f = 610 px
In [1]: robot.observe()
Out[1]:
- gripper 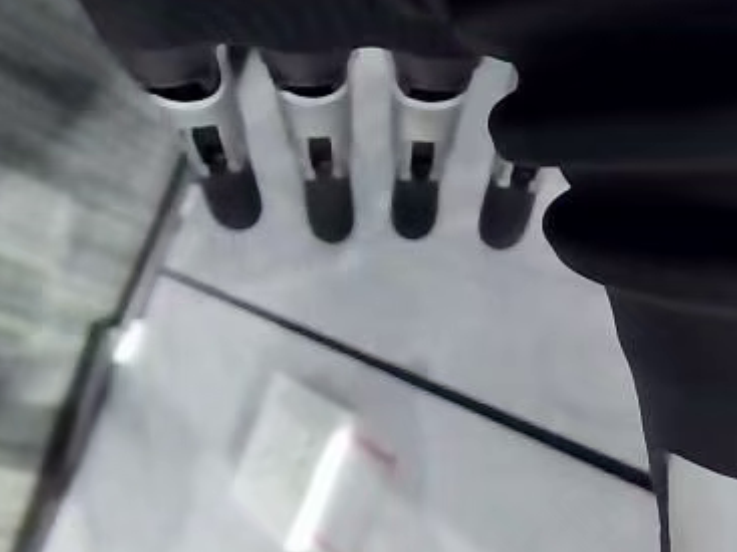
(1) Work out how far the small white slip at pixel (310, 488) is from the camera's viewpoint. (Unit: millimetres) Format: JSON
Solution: {"estimate_mm": 312}
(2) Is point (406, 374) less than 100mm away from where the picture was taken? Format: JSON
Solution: {"estimate": false}
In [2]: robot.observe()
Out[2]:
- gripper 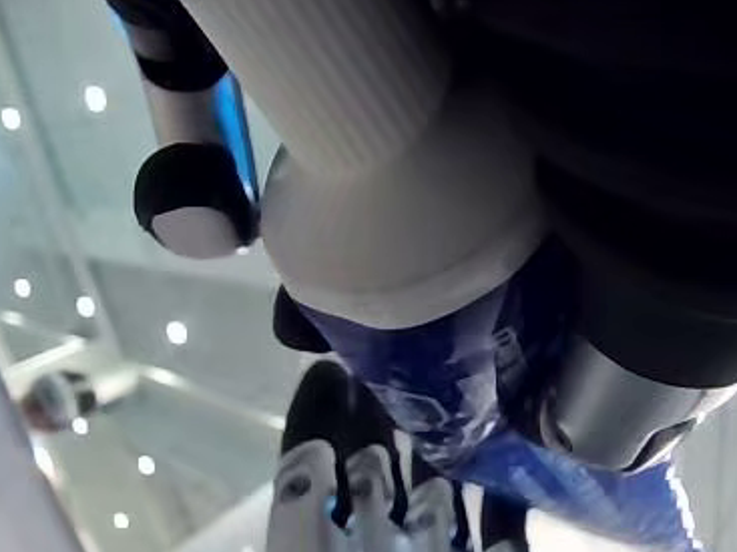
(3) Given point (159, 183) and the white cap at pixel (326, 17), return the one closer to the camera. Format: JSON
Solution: {"estimate": "white cap at pixel (326, 17)"}
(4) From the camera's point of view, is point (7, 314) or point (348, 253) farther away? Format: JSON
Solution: {"estimate": "point (7, 314)"}
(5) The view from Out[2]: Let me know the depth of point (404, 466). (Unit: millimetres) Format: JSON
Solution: {"estimate_mm": 139}
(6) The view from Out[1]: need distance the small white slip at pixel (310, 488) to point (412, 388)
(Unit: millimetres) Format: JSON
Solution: {"estimate_mm": 83}
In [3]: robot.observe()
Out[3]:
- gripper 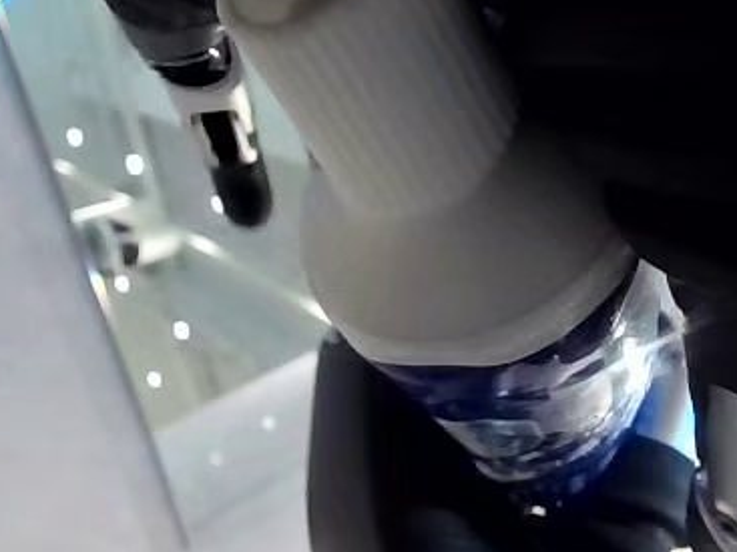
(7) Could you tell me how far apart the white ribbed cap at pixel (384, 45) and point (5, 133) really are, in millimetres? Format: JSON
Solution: {"estimate_mm": 538}
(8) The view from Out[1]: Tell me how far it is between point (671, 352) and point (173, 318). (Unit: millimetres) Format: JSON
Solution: {"estimate_mm": 500}
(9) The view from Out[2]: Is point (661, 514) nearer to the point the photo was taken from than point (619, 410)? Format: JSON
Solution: {"estimate": false}
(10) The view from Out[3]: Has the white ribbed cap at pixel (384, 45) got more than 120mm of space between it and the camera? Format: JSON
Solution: {"estimate": false}
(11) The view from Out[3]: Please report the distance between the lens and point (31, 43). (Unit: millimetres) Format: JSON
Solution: {"estimate_mm": 500}
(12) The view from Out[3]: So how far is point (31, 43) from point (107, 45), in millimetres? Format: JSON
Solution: {"estimate_mm": 58}
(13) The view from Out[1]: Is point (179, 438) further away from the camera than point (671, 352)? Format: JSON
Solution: {"estimate": true}
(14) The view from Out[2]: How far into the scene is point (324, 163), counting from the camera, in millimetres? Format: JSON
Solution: {"estimate_mm": 73}
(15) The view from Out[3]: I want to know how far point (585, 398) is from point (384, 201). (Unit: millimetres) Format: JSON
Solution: {"estimate_mm": 54}
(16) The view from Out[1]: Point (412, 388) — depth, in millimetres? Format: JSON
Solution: {"estimate_mm": 289}
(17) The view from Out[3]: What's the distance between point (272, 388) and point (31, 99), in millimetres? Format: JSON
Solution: {"estimate_mm": 401}
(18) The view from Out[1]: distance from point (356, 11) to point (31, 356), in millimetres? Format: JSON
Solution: {"estimate_mm": 647}
